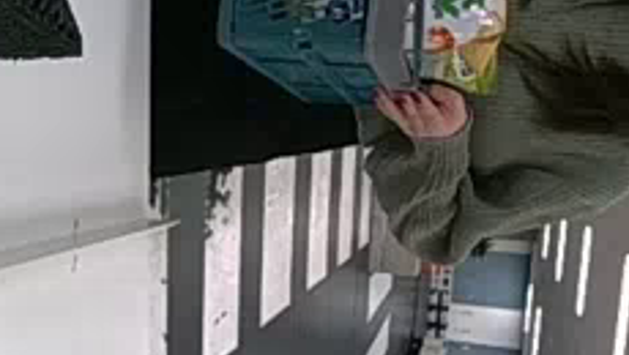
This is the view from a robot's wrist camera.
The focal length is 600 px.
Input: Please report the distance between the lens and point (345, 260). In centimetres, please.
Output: ~550.7 cm
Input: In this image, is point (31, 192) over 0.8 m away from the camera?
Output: no
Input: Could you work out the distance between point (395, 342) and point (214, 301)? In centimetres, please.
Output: ~777.6 cm
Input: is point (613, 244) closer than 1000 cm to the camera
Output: yes
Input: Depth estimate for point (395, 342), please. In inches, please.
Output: ~391.1 in
